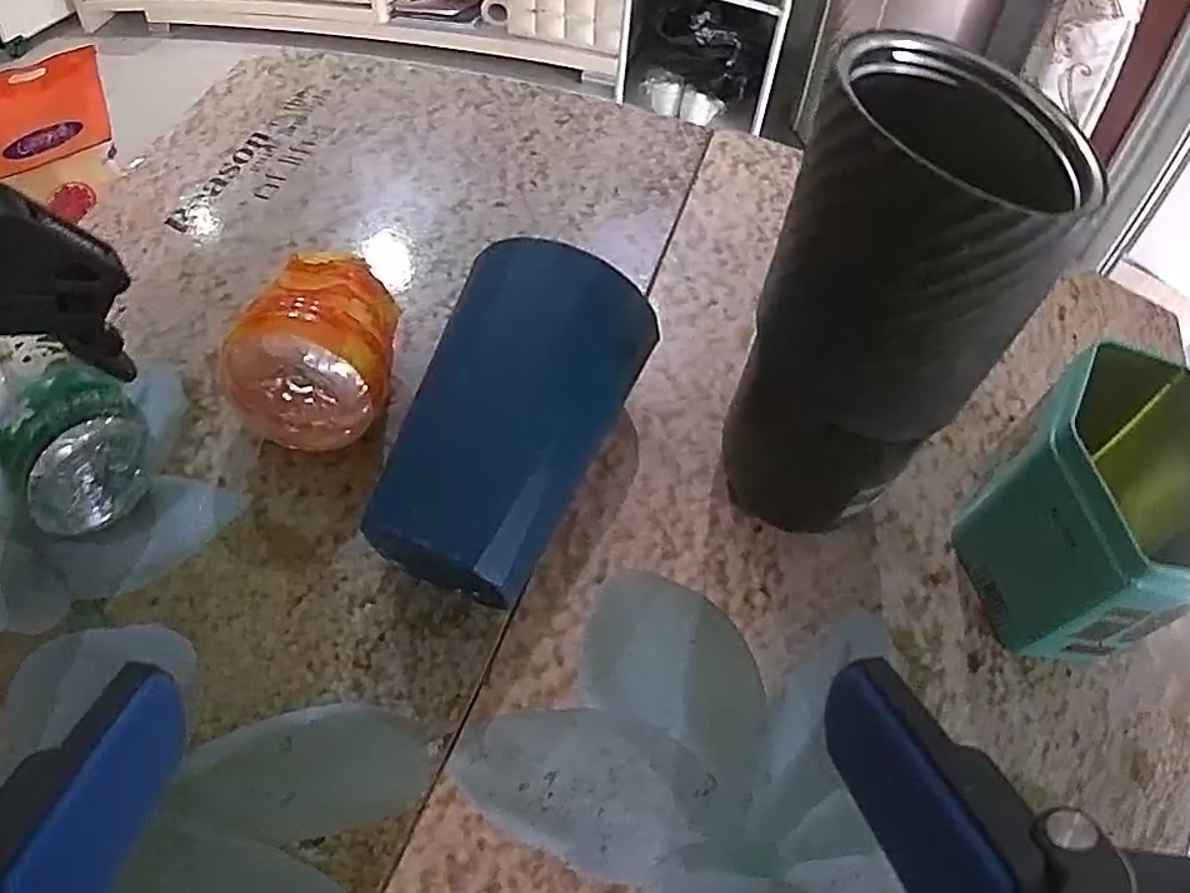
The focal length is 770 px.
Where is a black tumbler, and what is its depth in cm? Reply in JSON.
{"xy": [941, 190], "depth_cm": 13.2}
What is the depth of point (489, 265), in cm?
26.6
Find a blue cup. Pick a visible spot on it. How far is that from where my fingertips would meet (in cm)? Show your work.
Where the fingertips would meet: pixel (515, 658), depth ≈ 12.9 cm
Blue cup: pixel (546, 343), depth ≈ 24.7 cm
Ahead = object depth - fingertip depth = 24.7 - 12.9 = 11.8 cm
Right of the fingertips ≈ 1.1 cm
Down from the fingertips ≈ -7.0 cm
Straight-line distance = sqrt(ahead^2 + right^2 + down^2) = sqrt(11.8^2 + 1.1^2 + (-7.0)^2) = 13.8 cm
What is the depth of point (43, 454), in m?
0.243
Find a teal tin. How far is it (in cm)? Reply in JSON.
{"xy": [1109, 518], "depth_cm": 18.8}
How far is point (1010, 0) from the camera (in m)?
1.042
